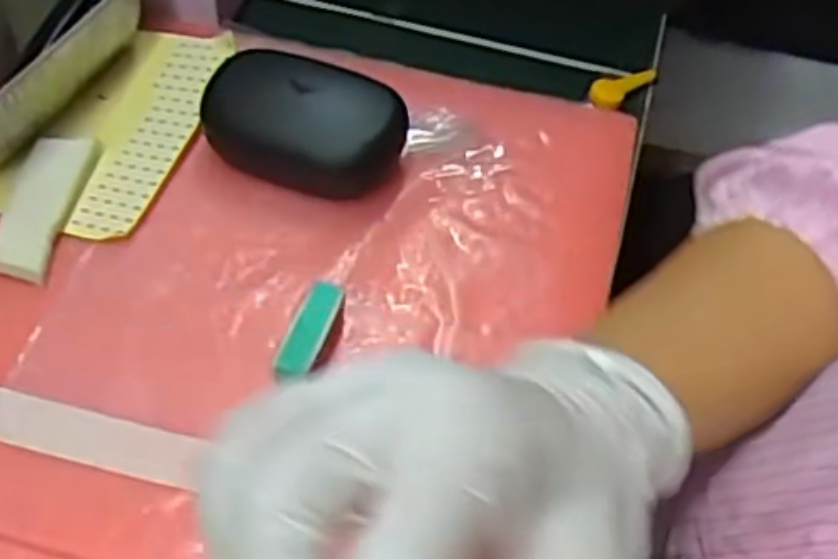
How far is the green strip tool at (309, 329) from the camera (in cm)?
35.4
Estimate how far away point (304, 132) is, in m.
0.39
